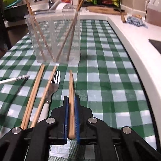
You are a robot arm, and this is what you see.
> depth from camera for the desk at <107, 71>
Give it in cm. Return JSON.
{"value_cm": 30.1}
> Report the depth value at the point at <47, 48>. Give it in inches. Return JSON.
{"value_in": 11.7}
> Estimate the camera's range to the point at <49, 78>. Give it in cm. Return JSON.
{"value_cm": 28.1}
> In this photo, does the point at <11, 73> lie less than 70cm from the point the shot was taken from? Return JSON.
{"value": true}
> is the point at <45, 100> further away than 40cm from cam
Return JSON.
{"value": false}
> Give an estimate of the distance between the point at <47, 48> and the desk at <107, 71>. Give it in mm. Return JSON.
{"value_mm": 182}
